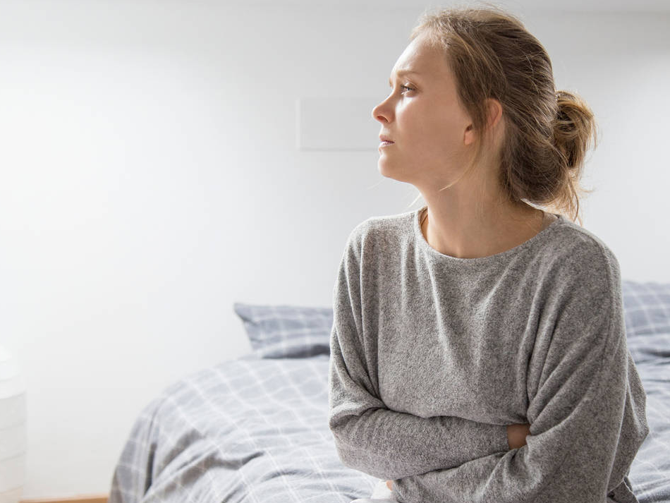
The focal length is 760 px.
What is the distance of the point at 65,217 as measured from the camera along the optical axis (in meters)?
2.77

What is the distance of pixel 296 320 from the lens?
2675mm

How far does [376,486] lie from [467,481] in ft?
0.83

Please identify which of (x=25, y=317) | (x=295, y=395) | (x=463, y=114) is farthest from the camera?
(x=25, y=317)

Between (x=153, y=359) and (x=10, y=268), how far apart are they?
2.00 ft

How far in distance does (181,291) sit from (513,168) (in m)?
1.93

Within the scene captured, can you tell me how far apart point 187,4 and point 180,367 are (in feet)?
4.49

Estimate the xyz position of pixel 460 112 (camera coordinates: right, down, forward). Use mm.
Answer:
(192, -213, 1163)

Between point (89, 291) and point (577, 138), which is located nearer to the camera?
point (577, 138)

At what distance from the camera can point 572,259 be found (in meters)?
1.06

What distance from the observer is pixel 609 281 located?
105 centimetres

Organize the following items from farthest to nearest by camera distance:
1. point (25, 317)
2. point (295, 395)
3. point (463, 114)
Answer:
point (25, 317), point (295, 395), point (463, 114)

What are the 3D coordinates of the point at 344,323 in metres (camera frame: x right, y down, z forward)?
(0.02, 0.12, 1.29)

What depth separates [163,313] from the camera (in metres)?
2.88

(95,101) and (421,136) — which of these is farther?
(95,101)

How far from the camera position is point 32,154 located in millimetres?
2744

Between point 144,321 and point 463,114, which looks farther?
point 144,321

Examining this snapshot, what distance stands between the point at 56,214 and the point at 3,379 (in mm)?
670

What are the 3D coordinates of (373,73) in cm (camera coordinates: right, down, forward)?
(15, -70, 299)

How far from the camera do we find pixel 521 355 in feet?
3.58

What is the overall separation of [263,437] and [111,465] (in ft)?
4.21

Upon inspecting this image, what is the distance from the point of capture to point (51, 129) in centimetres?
275

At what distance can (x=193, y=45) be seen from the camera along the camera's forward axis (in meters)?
2.85
